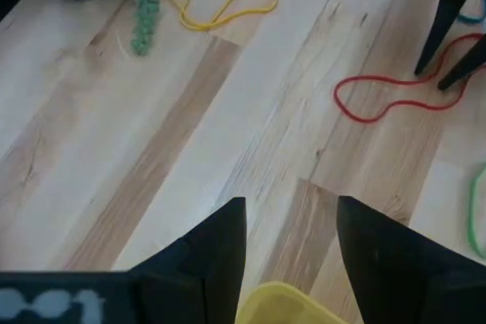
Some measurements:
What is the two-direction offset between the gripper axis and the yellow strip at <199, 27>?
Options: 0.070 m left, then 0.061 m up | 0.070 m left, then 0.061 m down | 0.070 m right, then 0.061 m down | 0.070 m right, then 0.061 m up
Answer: 0.070 m left, then 0.061 m up
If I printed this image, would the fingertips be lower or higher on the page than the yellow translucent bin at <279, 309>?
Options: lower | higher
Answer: higher
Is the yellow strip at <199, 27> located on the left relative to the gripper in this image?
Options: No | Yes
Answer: Yes
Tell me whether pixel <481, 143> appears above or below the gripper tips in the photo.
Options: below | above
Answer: above
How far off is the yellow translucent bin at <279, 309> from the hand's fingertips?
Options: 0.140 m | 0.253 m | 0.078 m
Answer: 0.140 m
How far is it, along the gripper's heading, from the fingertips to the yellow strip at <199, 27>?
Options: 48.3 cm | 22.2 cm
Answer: 22.2 cm
